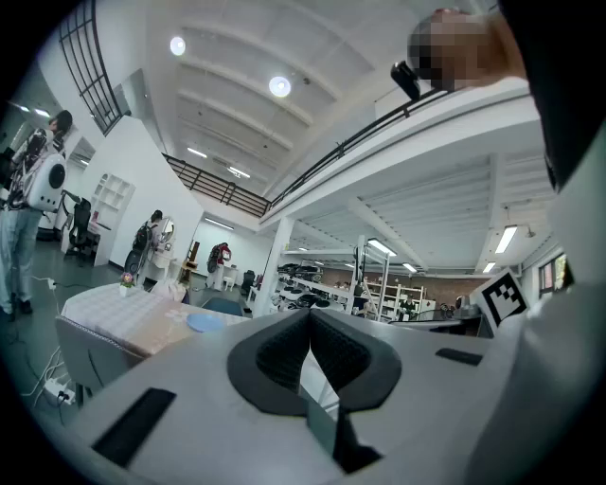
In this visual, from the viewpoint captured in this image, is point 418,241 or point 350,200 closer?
point 350,200

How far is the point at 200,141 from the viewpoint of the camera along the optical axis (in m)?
5.456

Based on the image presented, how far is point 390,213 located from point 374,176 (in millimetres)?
1296

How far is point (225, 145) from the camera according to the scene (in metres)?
5.687

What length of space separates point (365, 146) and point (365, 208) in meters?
1.105

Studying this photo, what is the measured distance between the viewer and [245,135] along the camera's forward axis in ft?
16.881

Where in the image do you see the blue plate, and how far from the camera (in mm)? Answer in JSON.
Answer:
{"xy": [206, 321], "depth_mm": 766}

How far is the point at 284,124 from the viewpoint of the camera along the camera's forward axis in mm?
4650

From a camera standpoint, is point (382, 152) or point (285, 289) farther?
point (285, 289)

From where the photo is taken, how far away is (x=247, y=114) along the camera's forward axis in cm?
428.4

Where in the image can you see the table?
(115, 317)

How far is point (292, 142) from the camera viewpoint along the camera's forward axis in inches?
214.82

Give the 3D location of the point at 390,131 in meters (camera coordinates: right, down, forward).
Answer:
(0.911, -1.173, 1.165)

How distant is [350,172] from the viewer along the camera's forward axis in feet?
5.403

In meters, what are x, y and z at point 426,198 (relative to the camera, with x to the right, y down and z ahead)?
(1.827, -0.642, 1.723)

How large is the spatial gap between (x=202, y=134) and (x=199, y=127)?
502 millimetres

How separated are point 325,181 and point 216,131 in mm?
6541

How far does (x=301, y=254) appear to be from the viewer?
225.2 centimetres

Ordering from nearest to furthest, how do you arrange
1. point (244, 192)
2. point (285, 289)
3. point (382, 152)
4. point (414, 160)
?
point (414, 160) → point (382, 152) → point (285, 289) → point (244, 192)
